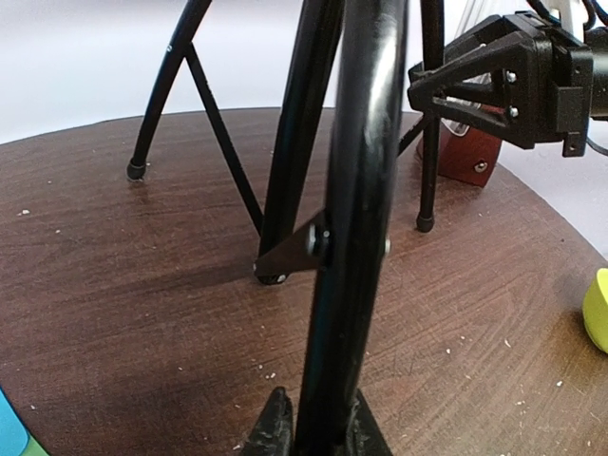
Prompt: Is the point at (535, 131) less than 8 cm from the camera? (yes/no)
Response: No

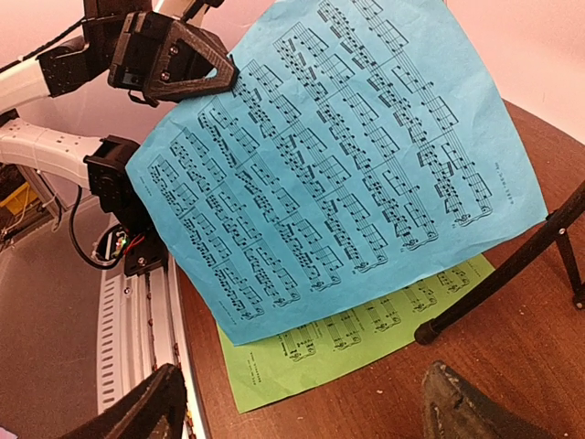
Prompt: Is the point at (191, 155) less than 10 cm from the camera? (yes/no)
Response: No

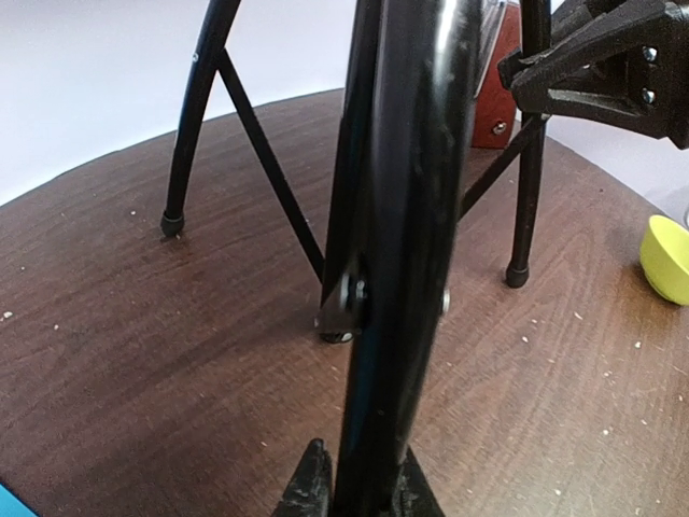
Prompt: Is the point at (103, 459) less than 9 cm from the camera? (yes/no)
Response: No

